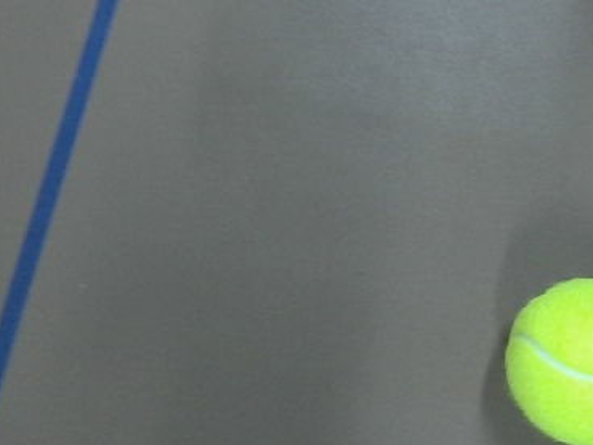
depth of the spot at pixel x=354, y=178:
36.0 centimetres
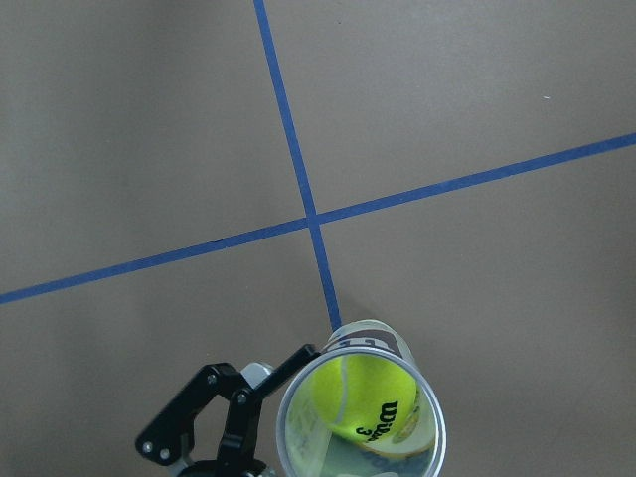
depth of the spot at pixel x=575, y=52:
42.0 centimetres
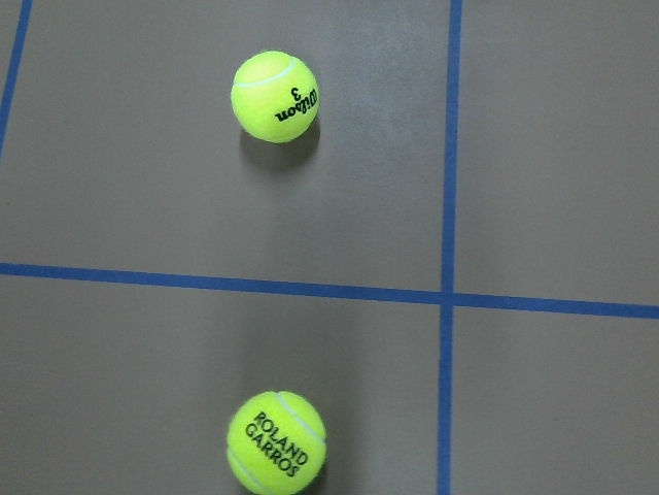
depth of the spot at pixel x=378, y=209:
39.4 centimetres
